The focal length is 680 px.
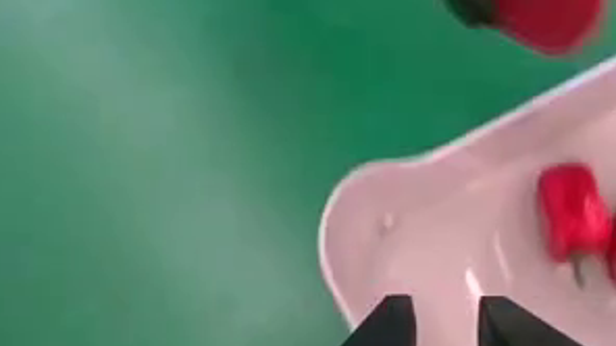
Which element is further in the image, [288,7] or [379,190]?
[288,7]

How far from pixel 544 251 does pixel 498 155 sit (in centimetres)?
4.2

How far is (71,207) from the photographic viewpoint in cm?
28.7

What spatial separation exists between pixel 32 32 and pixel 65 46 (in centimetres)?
1.6

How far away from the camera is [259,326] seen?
26.6 cm

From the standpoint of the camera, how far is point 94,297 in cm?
27.8

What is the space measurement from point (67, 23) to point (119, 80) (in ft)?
0.110

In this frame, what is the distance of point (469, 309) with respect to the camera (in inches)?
9.96

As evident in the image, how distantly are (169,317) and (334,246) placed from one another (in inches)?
3.72

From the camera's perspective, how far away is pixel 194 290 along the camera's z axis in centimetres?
27.3

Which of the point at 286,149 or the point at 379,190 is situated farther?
the point at 286,149

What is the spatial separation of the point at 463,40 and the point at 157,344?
0.174m

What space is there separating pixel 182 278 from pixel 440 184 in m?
0.108

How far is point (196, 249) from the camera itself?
277 millimetres

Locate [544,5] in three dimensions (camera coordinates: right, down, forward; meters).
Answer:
(0.049, -0.035, 0.139)

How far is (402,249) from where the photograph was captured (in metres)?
0.262

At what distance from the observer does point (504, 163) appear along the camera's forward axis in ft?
0.851

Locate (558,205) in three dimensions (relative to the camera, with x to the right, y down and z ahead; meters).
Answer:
(0.092, 0.012, 0.240)

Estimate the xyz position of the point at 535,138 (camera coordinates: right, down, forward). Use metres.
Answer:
(0.086, -0.013, 0.251)

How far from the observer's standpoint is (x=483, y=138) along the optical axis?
23.2 centimetres
